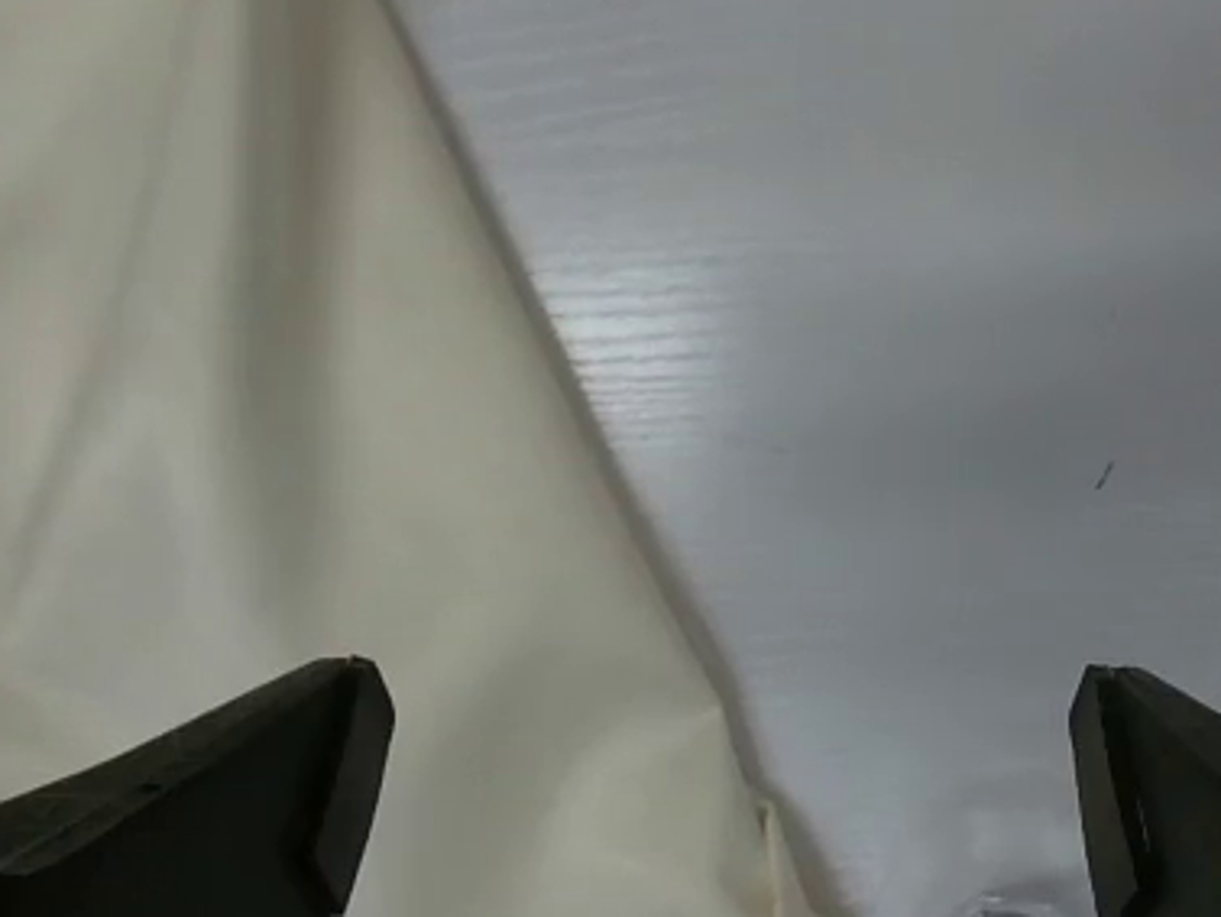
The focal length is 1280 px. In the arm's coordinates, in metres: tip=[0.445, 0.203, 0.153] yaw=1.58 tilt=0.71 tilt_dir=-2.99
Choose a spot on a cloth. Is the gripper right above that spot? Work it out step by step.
Cloth: pixel (137, 393)
Where the gripper would land: (825, 516)
Error right in the image ~ -0.155 m
Error up in the image ~ 0.026 m
Image right, in the arm's axes = (cos(yaw), sin(yaw)) = (cos(1.58), sin(1.58)) = (-0.009, 1.000)
Image up, in the arm's axes = (-sin(yaw), cos(yaw)) = (-1.000, -0.009)
Move = error right * image right + error up * image up = -0.155 * (-0.009, 1.000) + 0.026 * (-1.000, -0.009) = (-0.025, -0.155) m
Target = tip + move = (0.445, 0.203) + (-0.025, -0.155) = (0.420, 0.048) m
Length of the move = sqrt((-0.025)**2 + (-0.155)**2) = 0.157 m
Lined up (within 0.02 m)? 0.157 >= 0.02, so no
